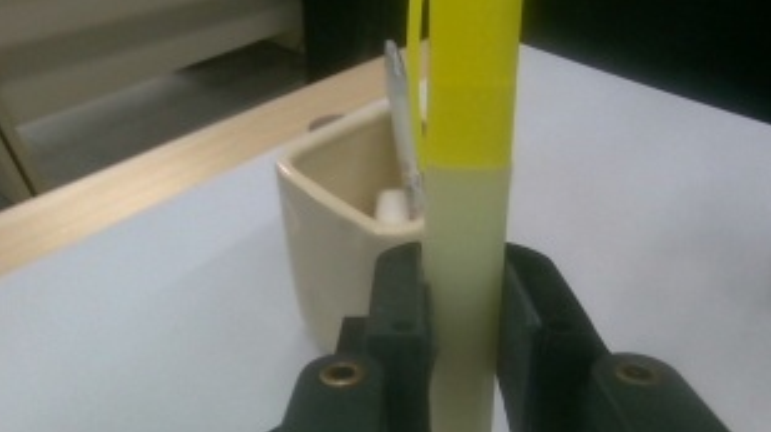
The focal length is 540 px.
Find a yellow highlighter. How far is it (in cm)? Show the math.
Pixel: (462, 141)
Edge pixels: (425, 239), (502, 244)
Span in the image = √((502 - 425)² + (244 - 239)²) = 77 px
Actual span ≈ 1.3 cm
Distance = focal length · actual span / span in the image = 540 · 1.3 / 77 = 9.1 cm
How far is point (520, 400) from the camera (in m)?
0.08
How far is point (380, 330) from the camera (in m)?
0.08
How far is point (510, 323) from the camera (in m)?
0.09
